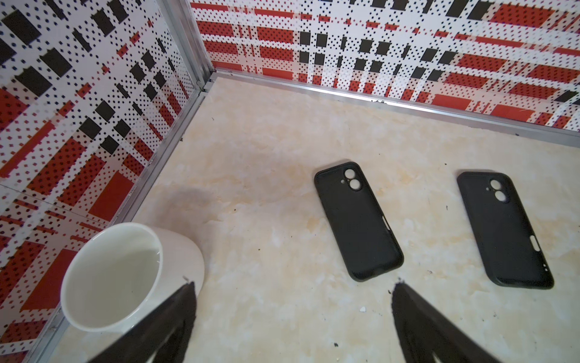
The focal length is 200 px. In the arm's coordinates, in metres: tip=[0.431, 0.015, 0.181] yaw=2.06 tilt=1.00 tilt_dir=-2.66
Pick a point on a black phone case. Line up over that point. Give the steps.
Black phone case: at (516, 265)
Going straight down, the gripper lands at: (290, 304)
Offset right in the picture ≈ 0.292 m
Offset up in the picture ≈ 0.040 m
Picture right, in the arm's axes = (cos(yaw), sin(yaw)) = (cos(2.06), sin(2.06)) = (-0.470, 0.883)
Picture up, in the arm's axes = (-sin(yaw), cos(yaw)) = (-0.883, -0.470)
Move = offset right × picture right + offset up × picture up = 0.292 × (-0.470, 0.883) + 0.040 × (-0.883, -0.470) = (-0.173, 0.239) m
Goal = tip + move = (0.431, 0.015) + (-0.173, 0.239) = (0.258, 0.254) m
Distance to move = √((-0.173)² + 0.239²) = 0.295 m
Already lined up (within 0.02 m)? 0.295 ≥ 0.02, so no
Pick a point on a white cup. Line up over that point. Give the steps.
White cup: at (111, 290)
Going straight down, the gripper lands at: (290, 304)
Offset right in the picture ≈ -0.180 m
Offset up in the picture ≈ 0.012 m
Picture right, in the arm's axes = (cos(yaw), sin(yaw)) = (cos(2.06), sin(2.06)) = (-0.470, 0.883)
Picture up, in the arm's axes = (-sin(yaw), cos(yaw)) = (-0.883, -0.470)
Move = offset right × picture right + offset up × picture up = -0.180 × (-0.470, 0.883) + 0.012 × (-0.883, -0.470) = (0.074, -0.165) m
Goal = tip + move = (0.431, 0.015) + (0.074, -0.165) = (0.505, -0.150) m
Distance to move = √(0.074² + (-0.165)²) = 0.181 m
Already lined up (within 0.02 m)? 0.181 ≥ 0.02, so no
